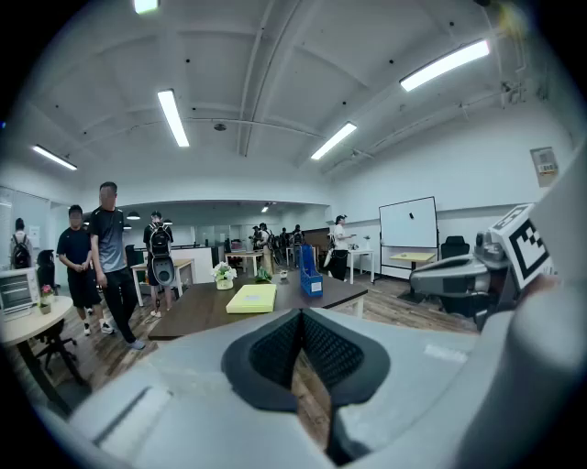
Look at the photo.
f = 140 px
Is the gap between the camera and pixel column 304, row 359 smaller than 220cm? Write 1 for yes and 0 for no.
1
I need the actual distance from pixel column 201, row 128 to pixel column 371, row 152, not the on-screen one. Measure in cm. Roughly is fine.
385cm
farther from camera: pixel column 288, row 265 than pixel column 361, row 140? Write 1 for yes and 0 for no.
1
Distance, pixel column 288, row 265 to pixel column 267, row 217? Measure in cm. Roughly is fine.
231cm
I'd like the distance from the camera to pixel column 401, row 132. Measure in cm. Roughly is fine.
178cm
